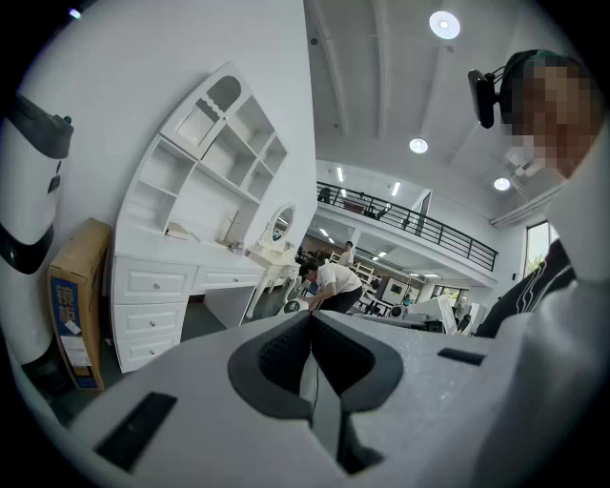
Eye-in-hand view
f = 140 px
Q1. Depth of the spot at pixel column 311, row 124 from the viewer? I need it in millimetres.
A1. Roughly 1800 mm from the viewpoint.

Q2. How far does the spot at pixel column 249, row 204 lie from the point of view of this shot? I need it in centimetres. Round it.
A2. The camera is 137 cm from the spot at pixel column 249, row 204.

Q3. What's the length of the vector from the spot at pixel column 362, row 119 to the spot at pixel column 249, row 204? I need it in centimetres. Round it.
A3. Straight line: 441 cm.

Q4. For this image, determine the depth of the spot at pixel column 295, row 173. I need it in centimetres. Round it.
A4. Roughly 205 cm from the viewpoint.

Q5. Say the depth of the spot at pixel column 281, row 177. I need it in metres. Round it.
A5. Estimated at 1.81 m.

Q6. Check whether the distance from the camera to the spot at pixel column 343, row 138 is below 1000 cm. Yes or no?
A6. Yes.

